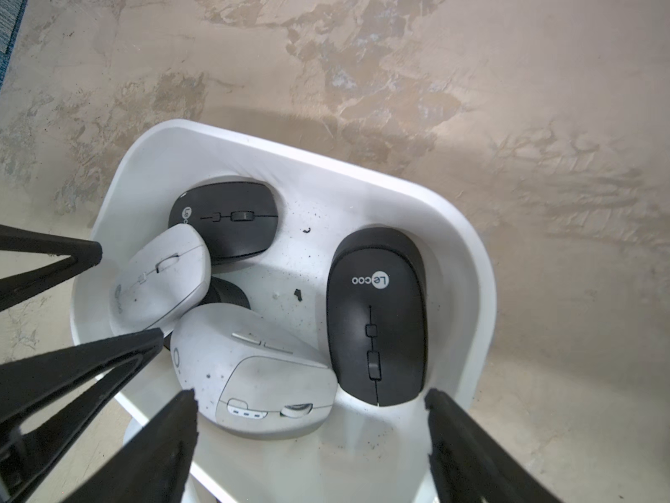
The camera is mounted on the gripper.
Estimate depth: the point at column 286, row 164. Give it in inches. It's roughly 6.5 inches from the lens.
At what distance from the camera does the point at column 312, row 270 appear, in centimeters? About 21.2 centimeters from the camera.
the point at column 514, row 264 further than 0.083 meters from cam yes
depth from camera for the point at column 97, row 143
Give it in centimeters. Somewhere near 30.9 centimeters.
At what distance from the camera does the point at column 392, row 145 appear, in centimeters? I'd estimate 20.9 centimeters.
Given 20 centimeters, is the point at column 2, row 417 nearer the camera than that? yes
